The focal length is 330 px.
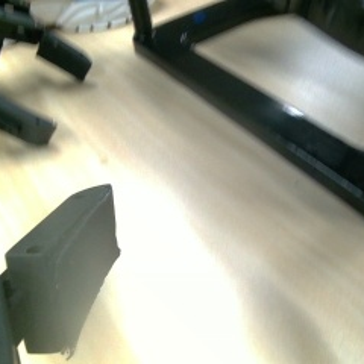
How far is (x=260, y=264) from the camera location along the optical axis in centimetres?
15.5

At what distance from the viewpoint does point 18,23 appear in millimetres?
252

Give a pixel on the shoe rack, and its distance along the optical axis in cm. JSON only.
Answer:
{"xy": [285, 120], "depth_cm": 20.1}

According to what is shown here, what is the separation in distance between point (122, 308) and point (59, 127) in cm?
14.8

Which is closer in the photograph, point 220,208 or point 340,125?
point 220,208

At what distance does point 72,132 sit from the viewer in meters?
0.242

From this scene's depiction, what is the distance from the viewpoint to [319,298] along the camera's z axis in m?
0.140

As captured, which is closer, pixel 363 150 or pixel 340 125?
pixel 363 150

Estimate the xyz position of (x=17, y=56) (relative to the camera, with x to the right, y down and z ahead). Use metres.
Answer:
(-0.156, -0.120, 0.330)

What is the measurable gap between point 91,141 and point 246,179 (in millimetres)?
110

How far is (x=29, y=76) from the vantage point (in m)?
0.302

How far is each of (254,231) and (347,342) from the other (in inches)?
2.51

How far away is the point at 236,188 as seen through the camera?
186 millimetres

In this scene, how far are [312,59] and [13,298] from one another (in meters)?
0.265

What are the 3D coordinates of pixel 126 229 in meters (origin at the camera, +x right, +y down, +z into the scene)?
(-0.029, 0.026, 0.180)

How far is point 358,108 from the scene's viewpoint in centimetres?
21.2

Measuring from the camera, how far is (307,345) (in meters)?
0.129

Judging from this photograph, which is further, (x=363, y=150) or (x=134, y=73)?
(x=134, y=73)
